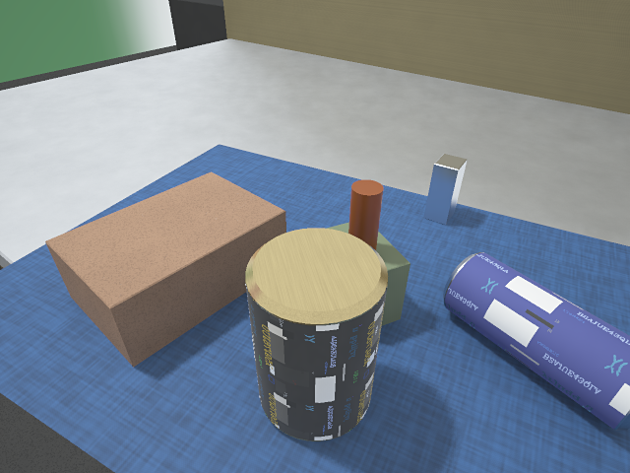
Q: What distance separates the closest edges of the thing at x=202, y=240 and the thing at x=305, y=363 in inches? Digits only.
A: 3
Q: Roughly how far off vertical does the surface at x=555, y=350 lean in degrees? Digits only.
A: 29
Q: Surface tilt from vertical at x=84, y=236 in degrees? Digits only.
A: 90
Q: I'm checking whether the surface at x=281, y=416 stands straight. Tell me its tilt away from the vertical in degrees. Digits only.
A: 0
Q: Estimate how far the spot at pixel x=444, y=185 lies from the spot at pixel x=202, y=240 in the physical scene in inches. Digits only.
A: 10
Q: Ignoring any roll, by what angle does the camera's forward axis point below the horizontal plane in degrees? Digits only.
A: 36
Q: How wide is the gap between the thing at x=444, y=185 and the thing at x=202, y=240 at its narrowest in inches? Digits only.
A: 6
